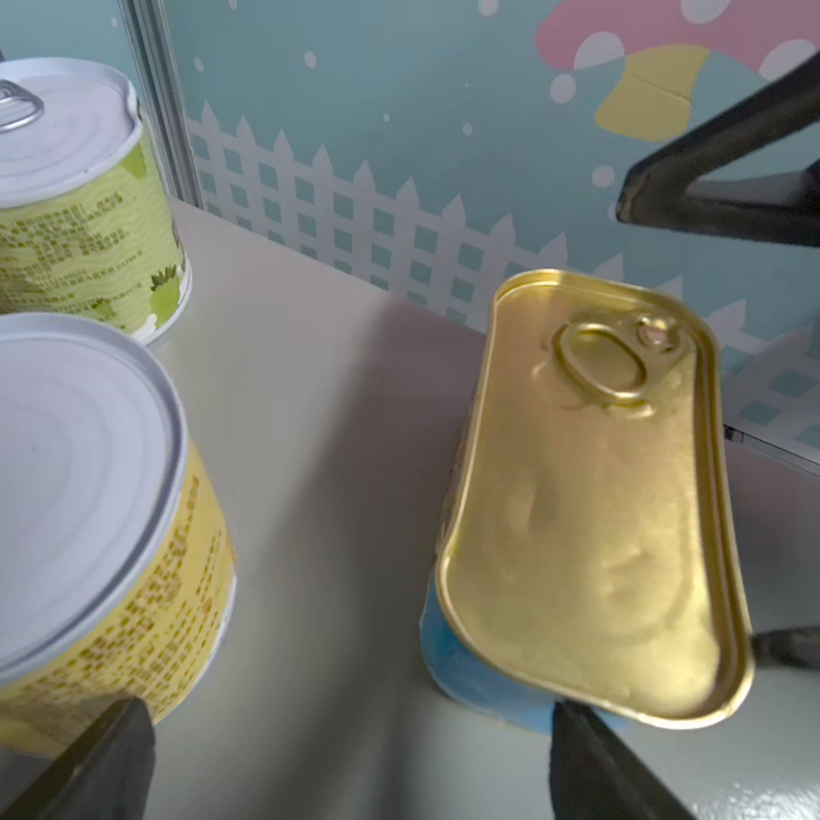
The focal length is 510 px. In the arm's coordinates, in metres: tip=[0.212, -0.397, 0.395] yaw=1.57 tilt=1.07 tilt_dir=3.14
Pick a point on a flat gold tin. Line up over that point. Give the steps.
Flat gold tin: at (595, 504)
Going straight down, the gripper lands at: (338, 755)
Offset right in the image ≈ 0.052 m
Offset up in the image ≈ 0.037 m
Image right, in the arm's axes = (cos(yaw), sin(yaw)) = (cos(1.57), sin(1.57)) = (0.001, 1.000)
Image up, in the arm's axes = (-sin(yaw), cos(yaw)) = (-1.000, 0.001)
Move = offset right × image right + offset up × image up = 0.052 × (0.001, 1.000) + 0.037 × (-1.000, 0.001) = (-0.037, 0.052) m
New position = tip + move = (0.212, -0.397) + (-0.037, 0.052) = (0.175, -0.345) m
Distance to move = √((-0.037)² + 0.052²) = 0.064 m
Lined up before moving (within 0.02 m)? 0.064 ≥ 0.02, so no
